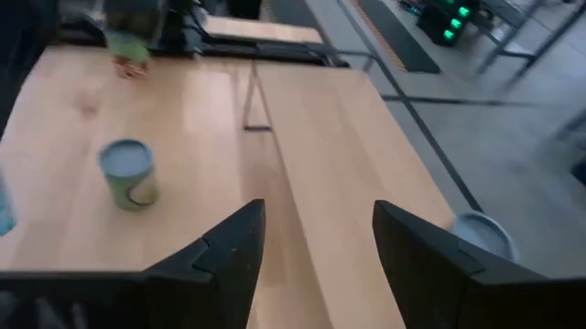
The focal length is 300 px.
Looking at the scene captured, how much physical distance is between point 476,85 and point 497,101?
9.58 inches

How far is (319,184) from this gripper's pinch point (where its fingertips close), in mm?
236

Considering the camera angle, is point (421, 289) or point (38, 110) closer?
point (421, 289)

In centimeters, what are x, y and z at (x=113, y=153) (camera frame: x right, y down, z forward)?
(-23.2, -1.1, 38.1)

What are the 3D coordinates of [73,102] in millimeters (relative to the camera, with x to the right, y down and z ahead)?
(-388, -106, 521)

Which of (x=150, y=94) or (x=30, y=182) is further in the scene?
(x=150, y=94)

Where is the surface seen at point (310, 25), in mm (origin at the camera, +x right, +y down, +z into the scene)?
(180, -1324, 2836)

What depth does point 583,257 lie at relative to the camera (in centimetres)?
172.3

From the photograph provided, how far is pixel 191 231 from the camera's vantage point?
1.393 feet

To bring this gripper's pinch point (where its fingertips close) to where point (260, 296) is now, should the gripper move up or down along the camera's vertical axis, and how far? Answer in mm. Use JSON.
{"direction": "down", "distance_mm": 159}

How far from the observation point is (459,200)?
1.78 metres

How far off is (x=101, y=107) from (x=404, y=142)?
519mm

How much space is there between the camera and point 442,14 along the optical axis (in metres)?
3.18

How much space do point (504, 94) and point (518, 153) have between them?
0.85 meters

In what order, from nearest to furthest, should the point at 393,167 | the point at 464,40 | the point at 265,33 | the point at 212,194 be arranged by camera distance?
the point at 393,167, the point at 212,194, the point at 265,33, the point at 464,40

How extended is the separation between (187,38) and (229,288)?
72.5 cm

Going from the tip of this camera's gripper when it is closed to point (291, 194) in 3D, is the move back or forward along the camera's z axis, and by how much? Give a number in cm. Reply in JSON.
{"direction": "forward", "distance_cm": 22.2}

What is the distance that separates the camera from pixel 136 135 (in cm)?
50.6

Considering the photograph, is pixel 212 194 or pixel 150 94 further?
pixel 150 94

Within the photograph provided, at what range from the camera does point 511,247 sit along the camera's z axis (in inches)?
10.92

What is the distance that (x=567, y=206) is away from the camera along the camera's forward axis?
1970 mm

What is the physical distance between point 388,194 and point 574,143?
3.13 metres

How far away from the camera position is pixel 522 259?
161.5cm

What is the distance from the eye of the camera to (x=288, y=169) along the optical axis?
0.35 meters

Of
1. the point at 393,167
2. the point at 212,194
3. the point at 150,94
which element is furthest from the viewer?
the point at 150,94

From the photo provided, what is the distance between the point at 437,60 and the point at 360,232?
3.12m

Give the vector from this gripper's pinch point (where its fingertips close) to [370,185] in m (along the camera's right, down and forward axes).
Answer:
(0.085, 0.009, 0.251)
